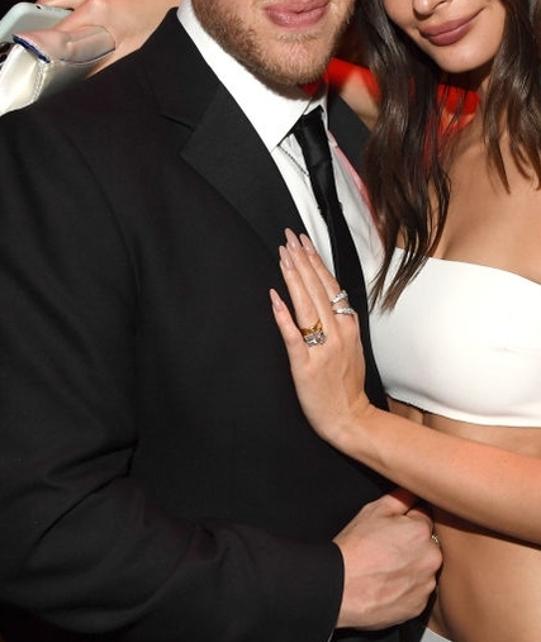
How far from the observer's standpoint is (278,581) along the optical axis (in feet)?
5.28

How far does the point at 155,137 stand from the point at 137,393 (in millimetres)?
315

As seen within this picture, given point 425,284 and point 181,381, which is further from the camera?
point 425,284

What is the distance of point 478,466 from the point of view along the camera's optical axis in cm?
177

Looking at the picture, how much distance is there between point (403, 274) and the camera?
6.65 ft

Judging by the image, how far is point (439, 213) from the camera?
2.09 m

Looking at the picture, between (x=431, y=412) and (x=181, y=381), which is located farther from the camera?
(x=431, y=412)

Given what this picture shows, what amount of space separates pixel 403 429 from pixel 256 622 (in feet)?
1.09

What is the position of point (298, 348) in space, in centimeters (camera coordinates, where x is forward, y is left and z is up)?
(167, -3, -3)

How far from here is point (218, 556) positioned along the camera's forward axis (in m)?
1.59

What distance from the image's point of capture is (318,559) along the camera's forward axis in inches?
65.3

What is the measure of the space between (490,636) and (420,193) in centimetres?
67

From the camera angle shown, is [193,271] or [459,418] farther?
[459,418]

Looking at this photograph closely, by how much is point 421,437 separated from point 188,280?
1.26 feet

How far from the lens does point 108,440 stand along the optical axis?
1.59 m

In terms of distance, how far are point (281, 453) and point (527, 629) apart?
1.53ft

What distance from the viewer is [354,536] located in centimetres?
174

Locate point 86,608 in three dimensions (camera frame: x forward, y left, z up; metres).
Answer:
(1.56, 0.21, -0.33)

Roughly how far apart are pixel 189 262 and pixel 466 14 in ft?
1.94

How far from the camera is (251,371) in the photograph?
1.68 m

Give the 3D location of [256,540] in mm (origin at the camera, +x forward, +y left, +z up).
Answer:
(1629, 16, -260)
